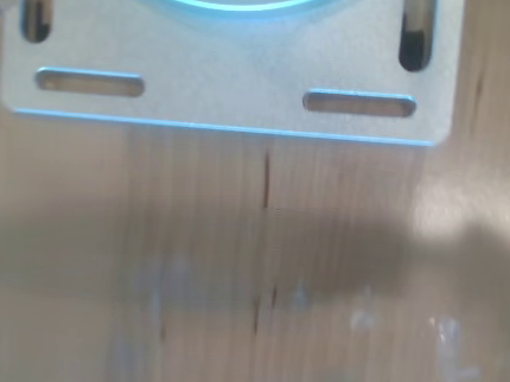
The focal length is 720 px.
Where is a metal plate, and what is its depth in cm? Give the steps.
Position in the image: (233, 68)
Endpoints: (2, 62), (457, 62)
Size in the image = 457 − 2 = 455 px
Physical size ≈ 12.4 cm
Depth = focal length × physical size ÷ size in the image = 720 × 12.4 ÷ 455 = 19.6 cm
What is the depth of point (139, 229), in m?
0.21
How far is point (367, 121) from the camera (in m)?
0.20
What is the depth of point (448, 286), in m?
0.21
